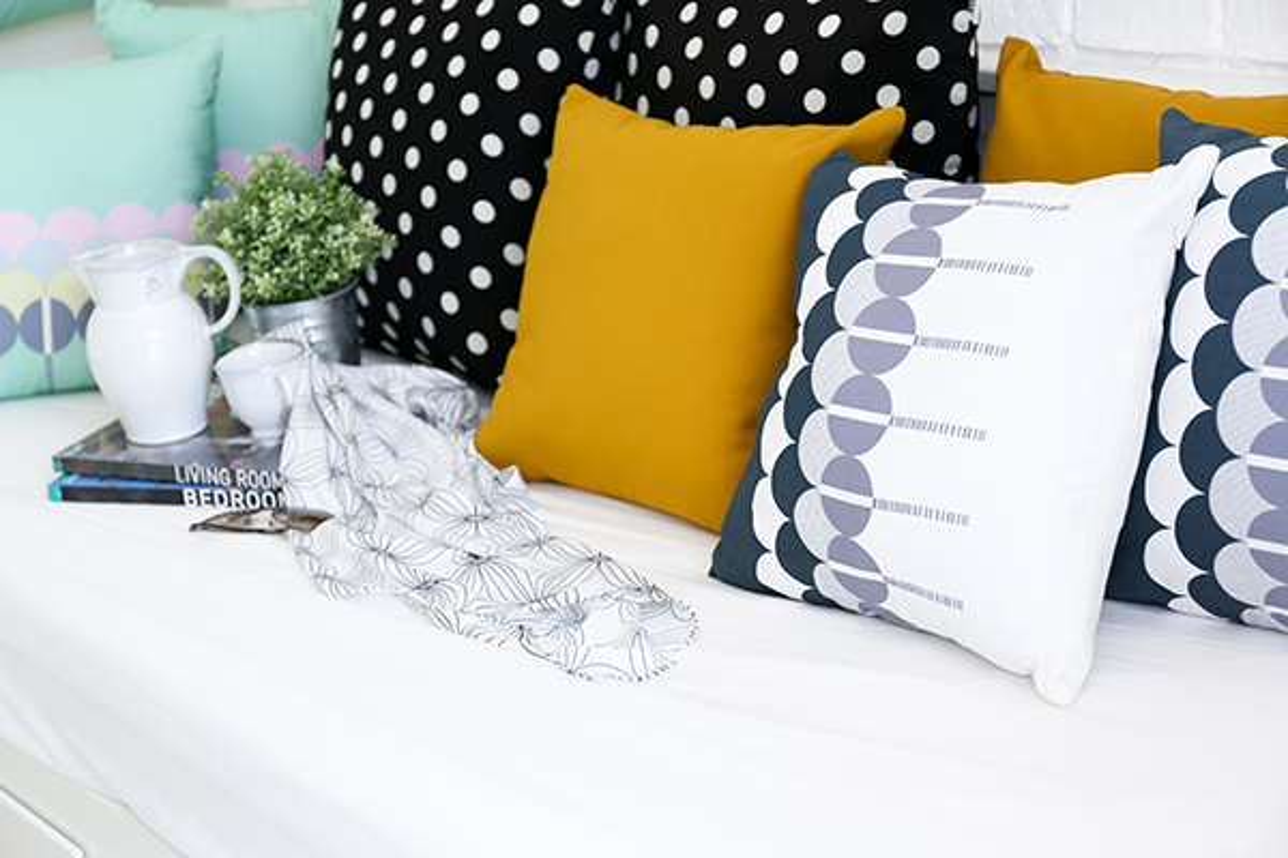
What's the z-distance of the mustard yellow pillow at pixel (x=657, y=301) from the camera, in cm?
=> approximately 156.5 cm
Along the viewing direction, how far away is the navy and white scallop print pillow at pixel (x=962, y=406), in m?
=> approximately 1.305 m
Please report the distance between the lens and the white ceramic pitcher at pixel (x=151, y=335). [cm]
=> approximately 172.7 cm
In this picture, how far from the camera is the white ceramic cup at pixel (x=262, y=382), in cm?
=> approximately 174.6 cm
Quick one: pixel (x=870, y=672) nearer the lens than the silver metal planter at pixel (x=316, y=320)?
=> yes
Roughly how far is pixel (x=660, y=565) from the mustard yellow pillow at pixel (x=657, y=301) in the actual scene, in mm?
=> approximately 262 mm
